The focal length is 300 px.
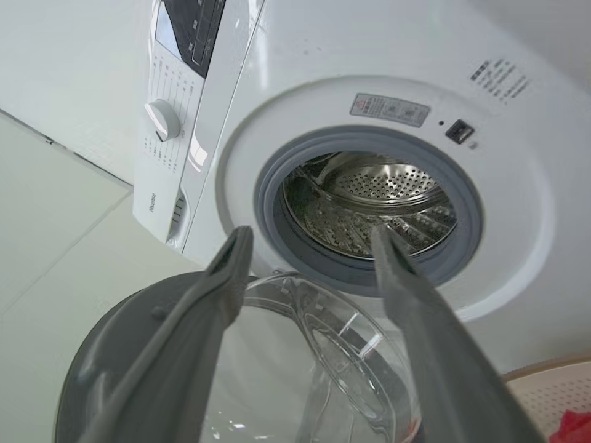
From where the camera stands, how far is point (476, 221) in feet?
1.316

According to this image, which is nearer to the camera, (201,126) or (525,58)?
(525,58)

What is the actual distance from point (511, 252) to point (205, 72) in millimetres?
474

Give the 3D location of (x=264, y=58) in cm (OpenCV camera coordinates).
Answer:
(-3.4, -17.7, 32.8)

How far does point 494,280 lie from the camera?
0.459m

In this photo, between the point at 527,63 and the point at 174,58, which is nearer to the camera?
the point at 527,63

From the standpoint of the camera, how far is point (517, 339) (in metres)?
0.523

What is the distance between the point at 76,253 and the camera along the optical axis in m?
1.043

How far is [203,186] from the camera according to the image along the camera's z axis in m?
0.499

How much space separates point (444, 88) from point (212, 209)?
390mm

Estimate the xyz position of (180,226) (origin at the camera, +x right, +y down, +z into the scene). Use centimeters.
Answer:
(-22.4, 0.9, 59.9)

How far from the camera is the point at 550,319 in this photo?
0.462 m

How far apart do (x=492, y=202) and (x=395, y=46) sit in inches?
9.22

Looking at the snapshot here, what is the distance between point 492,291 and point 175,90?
562 mm

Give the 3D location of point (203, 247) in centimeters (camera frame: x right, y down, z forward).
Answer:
(-18.5, 5.2, 61.8)

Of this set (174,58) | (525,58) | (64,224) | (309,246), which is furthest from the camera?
(64,224)

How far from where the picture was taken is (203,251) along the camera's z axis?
0.624 meters

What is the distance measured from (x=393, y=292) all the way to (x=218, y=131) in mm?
380

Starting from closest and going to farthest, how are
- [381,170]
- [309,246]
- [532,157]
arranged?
[532,157]
[309,246]
[381,170]

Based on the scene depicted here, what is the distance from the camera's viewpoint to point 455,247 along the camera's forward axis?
446mm

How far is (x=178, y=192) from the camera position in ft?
1.758

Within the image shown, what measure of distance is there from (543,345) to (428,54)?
0.547 m
